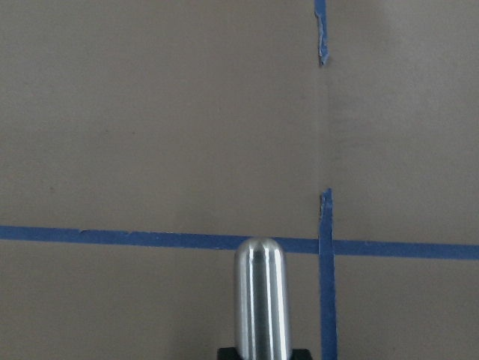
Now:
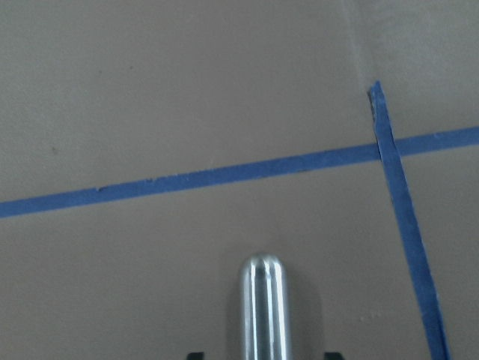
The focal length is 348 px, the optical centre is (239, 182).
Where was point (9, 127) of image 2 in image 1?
[18, 160]
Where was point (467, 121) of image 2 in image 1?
[393, 236]
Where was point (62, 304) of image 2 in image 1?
[27, 326]
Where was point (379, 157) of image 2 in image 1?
[317, 252]
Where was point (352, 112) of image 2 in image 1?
[303, 209]
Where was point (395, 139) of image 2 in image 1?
[333, 239]
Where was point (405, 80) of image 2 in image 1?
[351, 192]
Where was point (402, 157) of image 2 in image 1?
[335, 255]
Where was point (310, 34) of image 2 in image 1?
[283, 136]
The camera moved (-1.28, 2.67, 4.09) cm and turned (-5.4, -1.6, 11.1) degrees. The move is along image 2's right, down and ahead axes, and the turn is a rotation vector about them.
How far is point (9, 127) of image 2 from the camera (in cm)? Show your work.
In image 1: (18, 160)
Lens distortion: small
With the camera's turn undone = (18, 160) rotated by (5.4, 1.6, -11.1) degrees = (27, 169)
Disparity in y = 169 − 127 = 42 px
Pixels from centre = 169 − 182 = -13 px
Depth = (focal length × move down − pixels from centre × move ahead) / disparity = (348 × 2.67 − (-13) × 4.09) / 42 = (929.16 − (-53.17)) / 42 = 982.33 / 42 = 23.4 cm
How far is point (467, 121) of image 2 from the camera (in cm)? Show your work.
In image 1: (393, 236)
Lens distortion: small
With the camera's turn undone = (393, 236) rotated by (5.4, 1.6, -11.1) degrees = (408, 172)
Disparity in x = 408 − 467 = -59 px
Pixels from centre = 408 − 239 = 169 px
Depth = (focal length × move right − pixels from centre × move ahead) / disparity = (348 × (-1.28) − 169 × 4.09) / (-59) = (-445.44 − 691.21) / (-59) = -1136.65 / (-59) = 19.3 cm
